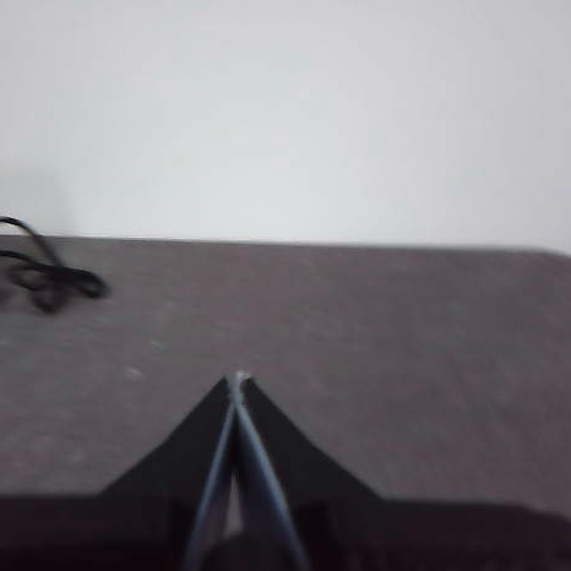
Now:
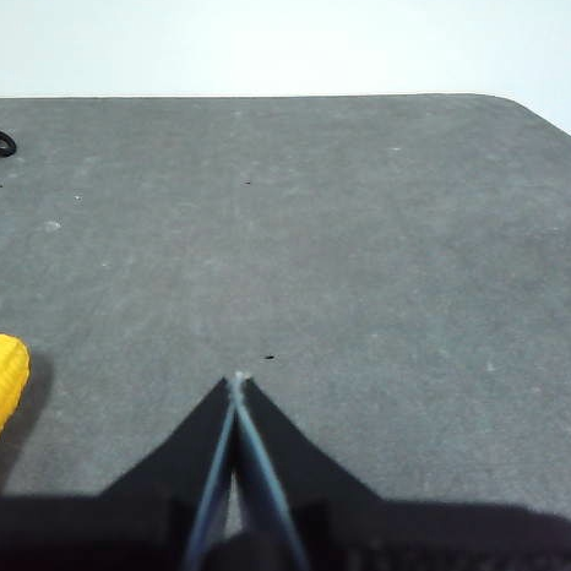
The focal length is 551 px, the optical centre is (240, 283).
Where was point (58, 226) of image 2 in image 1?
[138, 373]
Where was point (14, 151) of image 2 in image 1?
[103, 293]
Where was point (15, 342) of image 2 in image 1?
hidden
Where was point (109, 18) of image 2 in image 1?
[194, 176]
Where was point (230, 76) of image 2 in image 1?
[299, 225]
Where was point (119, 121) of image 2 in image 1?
[196, 265]
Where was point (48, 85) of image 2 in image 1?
[136, 228]
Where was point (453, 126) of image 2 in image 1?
[516, 284]
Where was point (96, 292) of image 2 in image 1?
hidden
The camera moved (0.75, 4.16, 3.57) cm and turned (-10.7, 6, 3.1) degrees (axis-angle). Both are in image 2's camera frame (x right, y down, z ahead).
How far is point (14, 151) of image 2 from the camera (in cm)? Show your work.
Match in image 1: (103, 293)
Lens distortion: small
Without the rotation = (103, 293) rotated by (10.7, -6, -3.1) degrees = (35, 197)
Parallax in y = 197 - 151 = 46 px
Pixels from centre = 197 - 283 = -86 px
Depth = (focal length * move down - pixels from centre * move ahead) / parallax = (551 * 4.16 - (-86) * 3.57) / 46 = (2292.16 - (-307.02)) / 46 = 2599.18 / 46 = 56.5 cm
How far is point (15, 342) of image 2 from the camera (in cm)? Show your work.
Match in image 1: hidden, so can't triangulate
Estimated depth ≈ 27.9 cm
